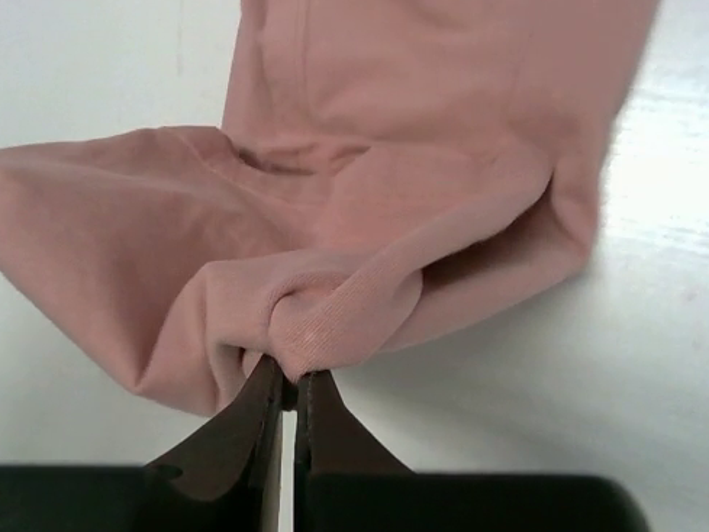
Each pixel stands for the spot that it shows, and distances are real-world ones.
* **the spot at pixel (479, 242) → the spot at pixel (606, 424) length:** 10.6 cm
* **the spot at pixel (616, 193) depth (from camera):** 27.3 cm
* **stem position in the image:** No stem in this image
* **the pink cloth @ (409, 136) depth value:** 31.0 cm
